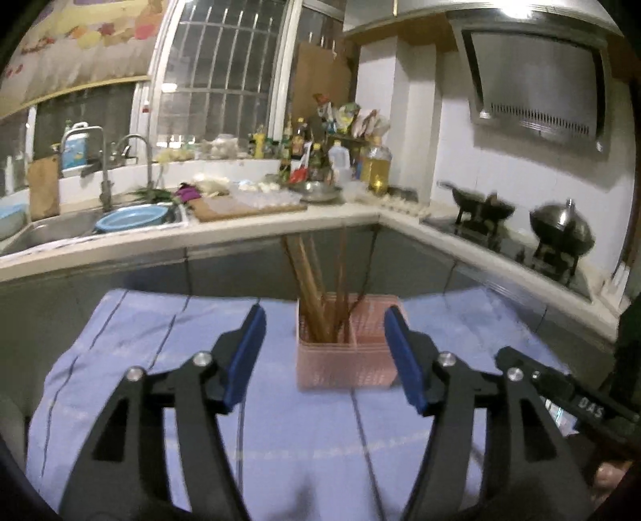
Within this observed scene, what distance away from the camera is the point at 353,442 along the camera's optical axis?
25.7 cm

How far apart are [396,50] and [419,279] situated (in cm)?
125.5

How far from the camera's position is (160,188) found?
84.9cm

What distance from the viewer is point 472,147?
105.9 cm

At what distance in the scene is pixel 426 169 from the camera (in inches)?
48.38

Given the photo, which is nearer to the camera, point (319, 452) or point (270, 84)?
point (319, 452)

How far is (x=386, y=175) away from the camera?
3.893 feet

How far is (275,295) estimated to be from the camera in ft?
2.694

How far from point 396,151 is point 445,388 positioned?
140.1 cm

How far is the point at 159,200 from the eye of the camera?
79.3 cm

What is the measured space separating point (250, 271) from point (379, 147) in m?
0.849

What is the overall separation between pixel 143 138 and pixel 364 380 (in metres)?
1.067

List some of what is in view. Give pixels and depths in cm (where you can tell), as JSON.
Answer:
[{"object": "pale counter", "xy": [200, 237], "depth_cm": 60.0}, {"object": "steel sink", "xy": [51, 229]}, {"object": "cutting board", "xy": [244, 206], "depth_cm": 77.9}, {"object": "blue cloth", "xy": [132, 341], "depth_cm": 32.1}, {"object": "pink basket", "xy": [345, 361], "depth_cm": 30.6}, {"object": "blue bowl", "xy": [132, 219], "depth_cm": 60.0}]

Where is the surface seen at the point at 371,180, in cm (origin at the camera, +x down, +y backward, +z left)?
(-36.0, -117.4, -23.4)

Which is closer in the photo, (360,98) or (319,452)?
(319,452)

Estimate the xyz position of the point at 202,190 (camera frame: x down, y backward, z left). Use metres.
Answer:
(-0.262, -0.909, 0.506)

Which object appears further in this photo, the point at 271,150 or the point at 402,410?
the point at 271,150

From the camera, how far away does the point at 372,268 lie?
1088 mm
